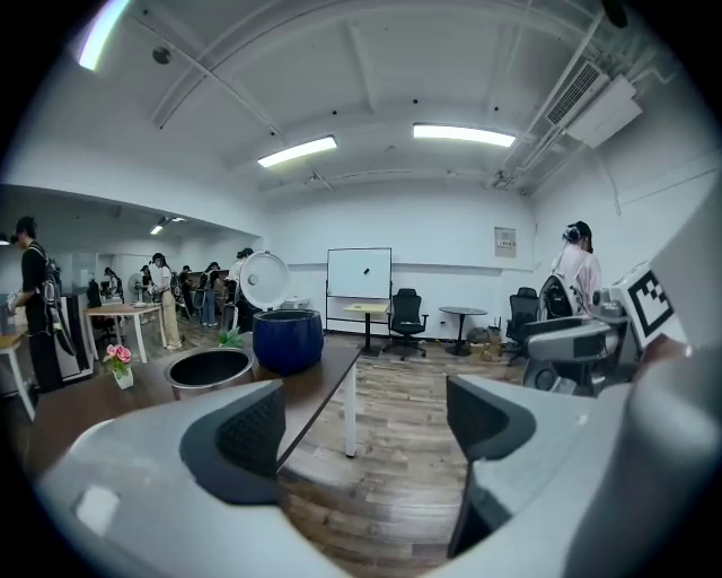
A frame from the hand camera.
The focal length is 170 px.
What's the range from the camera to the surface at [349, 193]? Around 118.6 inches.
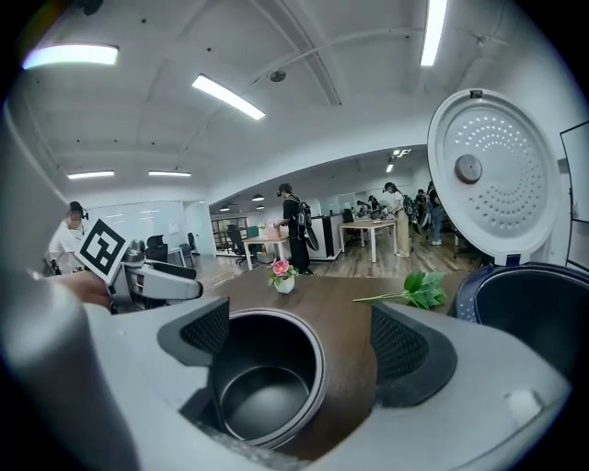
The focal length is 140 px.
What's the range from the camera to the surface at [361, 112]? Around 81.5 inches.
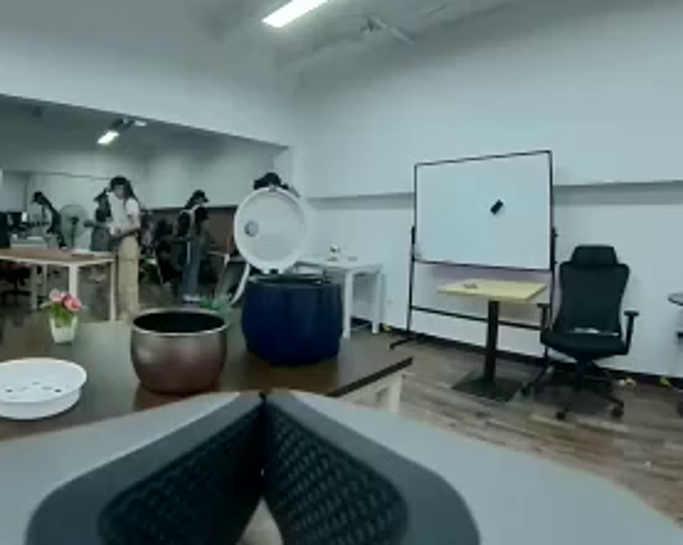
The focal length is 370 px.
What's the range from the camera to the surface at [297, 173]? Around 172.9 inches.
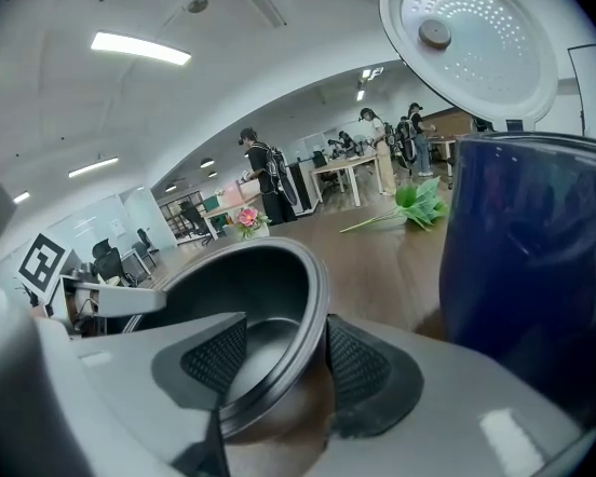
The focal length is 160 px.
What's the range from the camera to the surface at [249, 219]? Around 19.7 inches.
